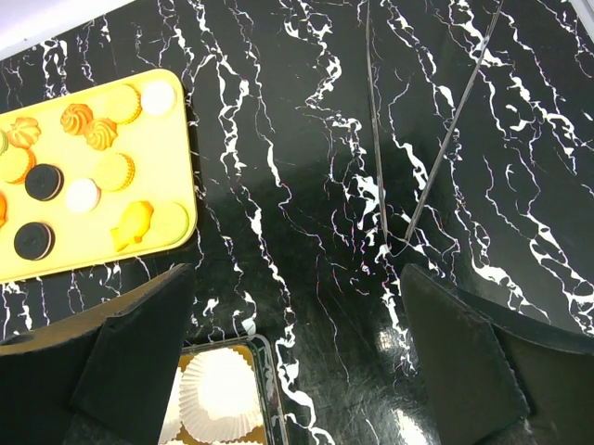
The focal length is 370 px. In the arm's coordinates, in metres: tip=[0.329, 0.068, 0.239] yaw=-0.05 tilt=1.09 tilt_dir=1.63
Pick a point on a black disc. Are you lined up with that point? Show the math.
Black disc: at (44, 181)
Where the gripper would land if it went straight down: (345, 290)
Gap right in the image ≈ -0.362 m
Gap up in the image ≈ 0.136 m
Image right, in the arm's axes = (cos(yaw), sin(yaw)) = (cos(-0.05), sin(-0.05)) = (0.999, -0.050)
Image up, in the arm's axes = (-sin(yaw), cos(yaw)) = (0.050, 0.999)
Move = gap right × image right + gap up × image up = -0.362 × (0.999, -0.050) + 0.136 × (0.050, 0.999) = (-0.355, 0.154) m
Goal = tip + move = (0.329, 0.068) + (-0.355, 0.154) = (-0.026, 0.222) m
Distance to move = √((-0.355)² + 0.154²) = 0.387 m
Lined up (within 0.02 m)? 0.387 ≥ 0.02, so no
